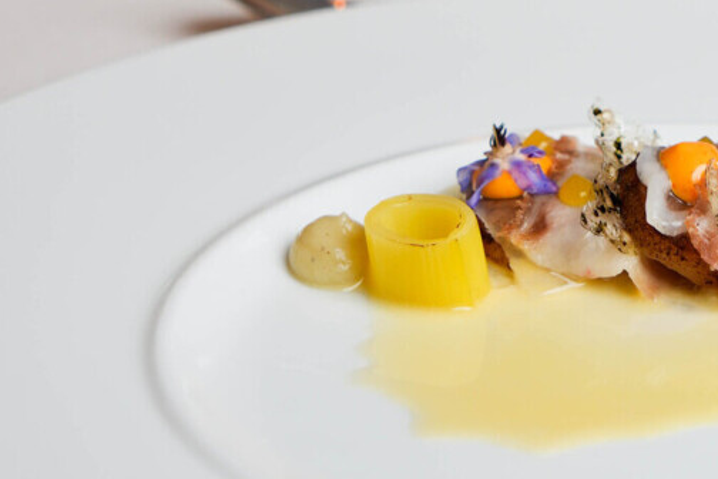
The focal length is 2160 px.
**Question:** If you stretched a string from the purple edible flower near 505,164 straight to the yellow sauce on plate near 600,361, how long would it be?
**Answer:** About 3.9cm

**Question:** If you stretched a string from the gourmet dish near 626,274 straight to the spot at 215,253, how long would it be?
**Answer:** About 7.1cm

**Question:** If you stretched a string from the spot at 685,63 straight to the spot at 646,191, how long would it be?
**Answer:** About 5.1cm

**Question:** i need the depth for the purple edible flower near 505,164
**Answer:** About 37.6cm

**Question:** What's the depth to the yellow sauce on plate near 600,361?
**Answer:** About 36.1cm

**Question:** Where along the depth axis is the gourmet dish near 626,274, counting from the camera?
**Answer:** About 38.0cm

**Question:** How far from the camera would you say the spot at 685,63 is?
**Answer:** About 41.7cm

